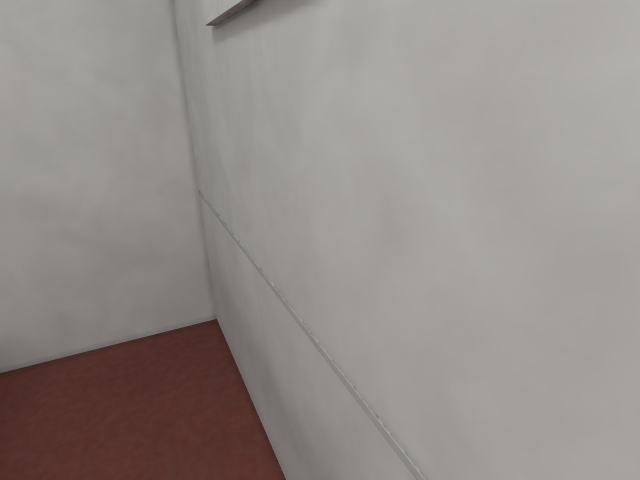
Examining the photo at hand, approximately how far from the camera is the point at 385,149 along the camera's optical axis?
59.9 cm

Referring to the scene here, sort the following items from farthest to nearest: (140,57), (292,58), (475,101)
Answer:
(140,57), (292,58), (475,101)

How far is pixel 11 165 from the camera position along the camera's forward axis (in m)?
2.026

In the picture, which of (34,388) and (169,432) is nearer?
(169,432)

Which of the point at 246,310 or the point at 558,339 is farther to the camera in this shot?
the point at 246,310

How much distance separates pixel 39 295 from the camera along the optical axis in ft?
7.454

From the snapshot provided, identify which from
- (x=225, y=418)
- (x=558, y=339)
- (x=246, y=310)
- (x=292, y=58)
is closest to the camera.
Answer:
(x=558, y=339)

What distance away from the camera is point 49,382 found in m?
2.234

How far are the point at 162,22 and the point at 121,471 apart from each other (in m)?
2.142

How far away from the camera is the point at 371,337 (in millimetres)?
746

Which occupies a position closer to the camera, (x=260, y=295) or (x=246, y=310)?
(x=260, y=295)

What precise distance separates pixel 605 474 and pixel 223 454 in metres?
1.722

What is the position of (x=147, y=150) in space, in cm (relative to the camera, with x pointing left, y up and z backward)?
(96.6, 50.1, -226.7)

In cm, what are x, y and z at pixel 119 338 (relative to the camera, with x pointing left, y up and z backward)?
(126.1, -61.9, -254.7)

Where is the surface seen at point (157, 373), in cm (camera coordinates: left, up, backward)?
(91.6, -75.2, -228.3)

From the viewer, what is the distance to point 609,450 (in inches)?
14.33

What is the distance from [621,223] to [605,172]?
0.042 meters

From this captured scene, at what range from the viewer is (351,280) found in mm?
779

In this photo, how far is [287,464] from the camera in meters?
1.580

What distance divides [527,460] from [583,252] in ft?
0.844

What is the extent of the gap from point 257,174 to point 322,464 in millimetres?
872

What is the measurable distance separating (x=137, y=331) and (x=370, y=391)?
2.211 m

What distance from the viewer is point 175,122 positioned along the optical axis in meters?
2.282
